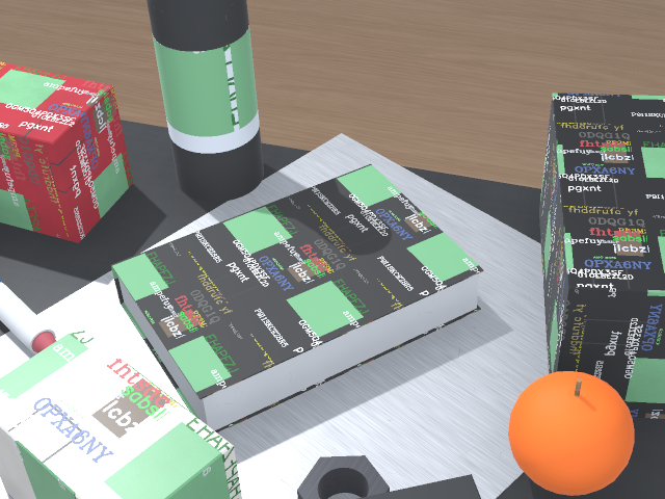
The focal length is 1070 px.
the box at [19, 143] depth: 652 millimeters
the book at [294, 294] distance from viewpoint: 601 millimeters
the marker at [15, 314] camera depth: 621 millimeters
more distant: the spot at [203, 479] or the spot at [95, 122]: the spot at [95, 122]
